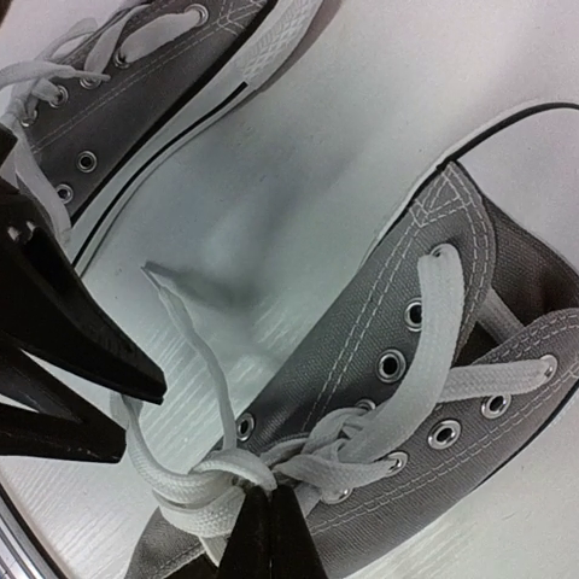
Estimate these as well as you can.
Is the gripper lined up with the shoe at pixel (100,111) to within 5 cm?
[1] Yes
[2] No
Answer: 2
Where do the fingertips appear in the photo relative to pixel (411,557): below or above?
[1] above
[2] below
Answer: 1
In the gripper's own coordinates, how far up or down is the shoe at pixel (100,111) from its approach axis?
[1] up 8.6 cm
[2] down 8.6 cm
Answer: 1
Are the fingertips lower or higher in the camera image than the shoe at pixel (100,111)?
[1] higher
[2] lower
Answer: 2
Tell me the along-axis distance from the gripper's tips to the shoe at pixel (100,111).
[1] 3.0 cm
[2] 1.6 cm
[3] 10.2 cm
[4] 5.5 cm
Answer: 3
